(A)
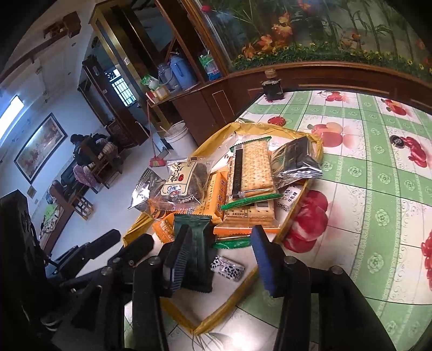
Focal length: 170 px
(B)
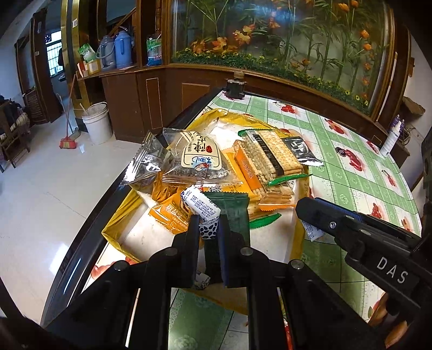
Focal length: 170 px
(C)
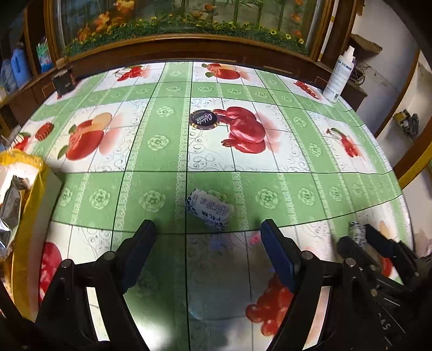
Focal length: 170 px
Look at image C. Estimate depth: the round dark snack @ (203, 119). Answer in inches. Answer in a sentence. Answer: The estimated depth of the round dark snack @ (203, 119) from the camera is 7.7 inches.
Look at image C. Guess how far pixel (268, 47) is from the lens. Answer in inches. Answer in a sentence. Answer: Relative to the camera, pixel (268, 47) sits at a depth of 29.0 inches.
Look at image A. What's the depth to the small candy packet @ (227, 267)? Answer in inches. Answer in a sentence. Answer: The camera is separated from the small candy packet @ (227, 267) by 6.4 inches.
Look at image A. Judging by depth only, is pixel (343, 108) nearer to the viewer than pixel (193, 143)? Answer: yep
